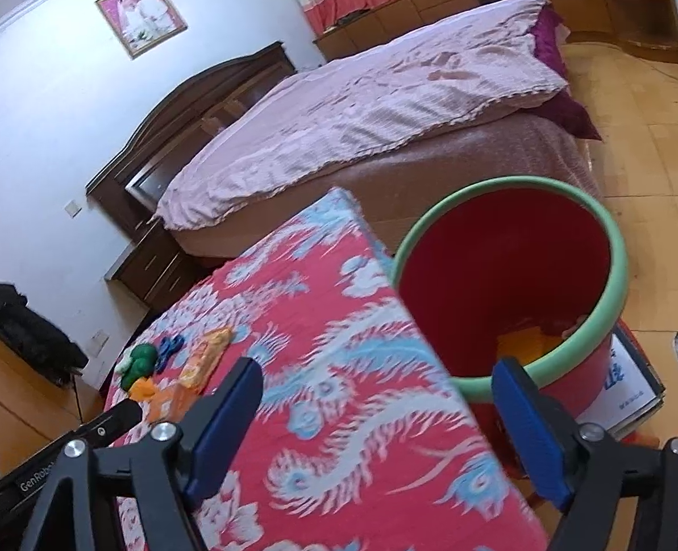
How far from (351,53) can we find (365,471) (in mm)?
3557

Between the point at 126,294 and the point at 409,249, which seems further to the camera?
the point at 126,294

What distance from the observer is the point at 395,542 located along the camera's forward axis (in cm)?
15.8

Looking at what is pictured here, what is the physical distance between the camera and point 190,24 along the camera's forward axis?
81.06 inches

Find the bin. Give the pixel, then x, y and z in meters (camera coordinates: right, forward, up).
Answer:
(511,284), at (0.231, 0.429, -0.013)

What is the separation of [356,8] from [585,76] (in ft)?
7.335

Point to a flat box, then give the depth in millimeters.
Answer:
(625, 386), 322 millimeters

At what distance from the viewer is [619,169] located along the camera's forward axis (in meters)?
0.876

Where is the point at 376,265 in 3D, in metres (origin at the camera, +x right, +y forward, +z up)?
(0.037, 0.346, 0.010)

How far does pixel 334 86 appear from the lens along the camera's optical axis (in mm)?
1642

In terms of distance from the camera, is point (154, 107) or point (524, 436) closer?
point (524, 436)

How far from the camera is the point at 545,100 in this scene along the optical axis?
0.529m

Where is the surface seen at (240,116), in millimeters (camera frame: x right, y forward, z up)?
(-762, 2341, 1173)

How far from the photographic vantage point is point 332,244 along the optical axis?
1.382ft

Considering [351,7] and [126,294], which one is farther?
[351,7]

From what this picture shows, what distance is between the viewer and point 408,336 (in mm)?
259

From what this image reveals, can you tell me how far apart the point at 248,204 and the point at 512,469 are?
3.652ft

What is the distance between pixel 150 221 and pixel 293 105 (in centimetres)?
109.1

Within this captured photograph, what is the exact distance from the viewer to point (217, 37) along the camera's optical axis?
2.256m
